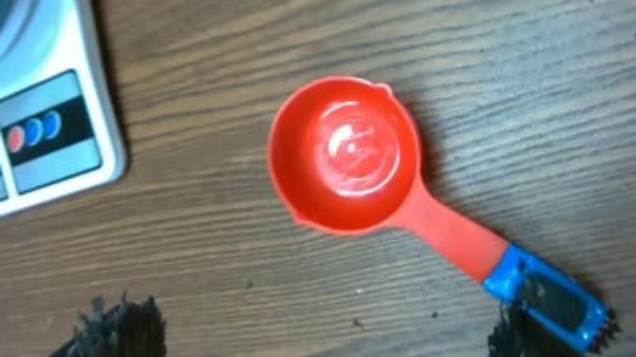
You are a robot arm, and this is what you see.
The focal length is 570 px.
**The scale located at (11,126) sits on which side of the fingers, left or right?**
Left.

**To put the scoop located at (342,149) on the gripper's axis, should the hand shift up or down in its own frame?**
Down.

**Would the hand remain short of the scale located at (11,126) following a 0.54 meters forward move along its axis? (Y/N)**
N.

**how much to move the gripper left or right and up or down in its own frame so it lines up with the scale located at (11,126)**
Left by 7.2 inches, down by 2.5 inches.

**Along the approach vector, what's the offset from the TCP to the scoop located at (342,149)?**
5.8 inches.

